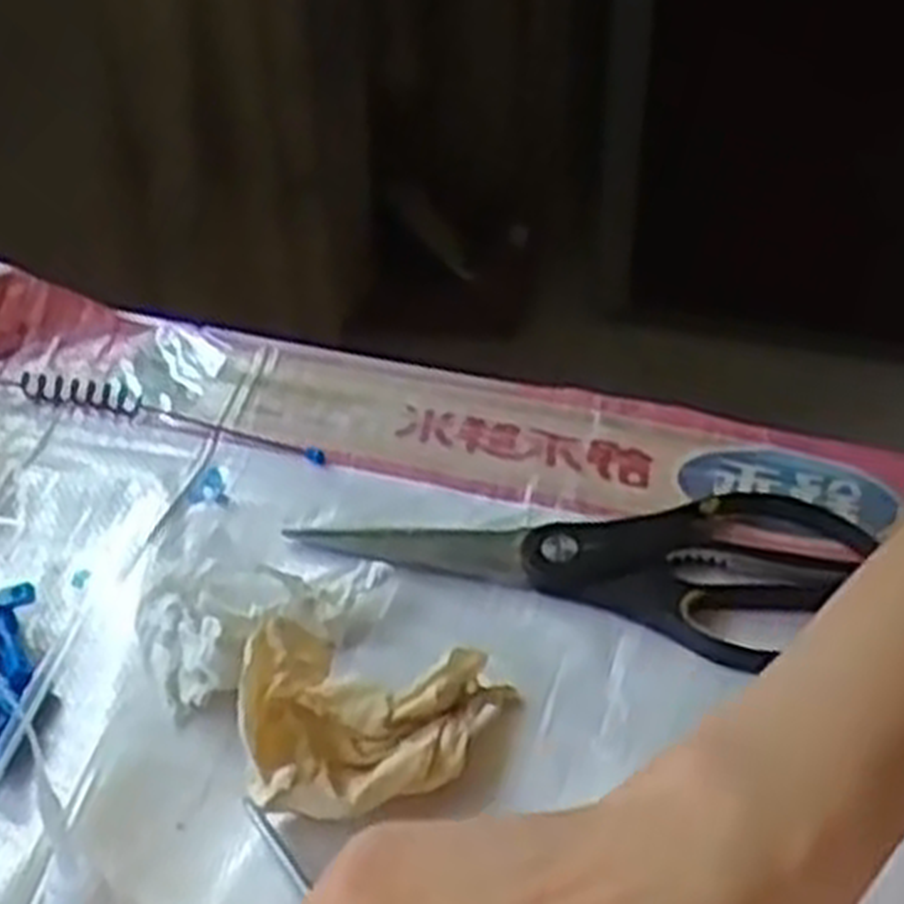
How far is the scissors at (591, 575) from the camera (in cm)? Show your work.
Edge pixels: (283, 530), (764, 669)
Real size across the line of sight ≈ 19.4 cm
Apparent size = sqrt((764 - 283)^2 + (669 - 530)^2) = 501 px
Focal length ≈ 1320 px
Distance = focal length * real size / apparent size = 1320 * 19.4 / 501 = 51.1 cm
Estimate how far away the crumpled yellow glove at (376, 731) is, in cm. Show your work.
Edge pixels: (238, 700), (519, 700)
Real size across the line of sight ≈ 8.9 cm
Apparent size = 519 - 238 = 281 px
Distance = focal length * real size / apparent size = 1320 * 8.9 / 281 = 41.8 cm
